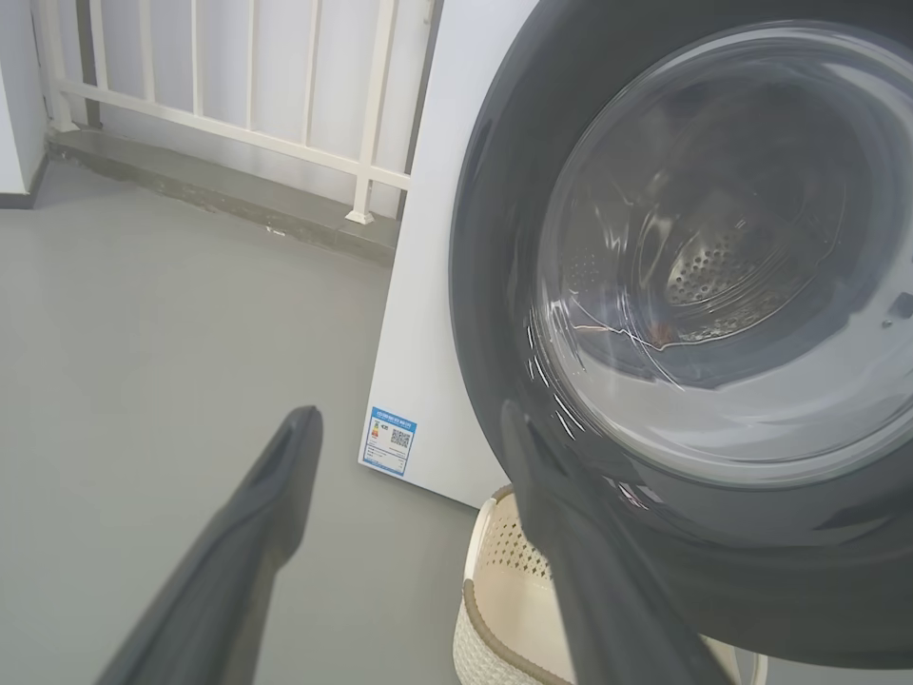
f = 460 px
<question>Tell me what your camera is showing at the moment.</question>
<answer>My two dark gripper fingers are in front of a white front-loading washing machine with a dark-rimmed round door, with a cream basket below it and a pale railing beyond a grey floor.</answer>
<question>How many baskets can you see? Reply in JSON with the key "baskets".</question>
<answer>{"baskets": 1}</answer>
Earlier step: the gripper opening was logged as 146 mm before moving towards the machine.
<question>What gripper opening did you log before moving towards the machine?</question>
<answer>The gripper opening was logged as 146 mm.</answer>
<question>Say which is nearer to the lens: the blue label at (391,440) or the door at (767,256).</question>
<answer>door</answer>
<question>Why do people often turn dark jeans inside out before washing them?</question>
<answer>To help reduce fading.</answer>
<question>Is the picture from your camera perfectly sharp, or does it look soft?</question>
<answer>It looks rather soft, with fine details such as the small print smeared.</answer>
